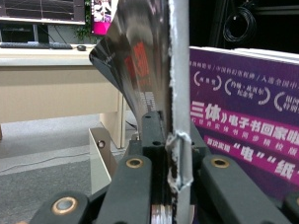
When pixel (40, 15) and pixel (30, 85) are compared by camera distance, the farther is pixel (40, 15).
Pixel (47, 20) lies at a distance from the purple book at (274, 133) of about 1.73 m.
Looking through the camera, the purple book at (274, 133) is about 0.17 m away.
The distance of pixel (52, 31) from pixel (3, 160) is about 1.03 m.
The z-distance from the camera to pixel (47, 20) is 1.52 m.
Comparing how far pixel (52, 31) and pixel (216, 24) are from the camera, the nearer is pixel (216, 24).
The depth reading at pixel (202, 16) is 1.24 m.
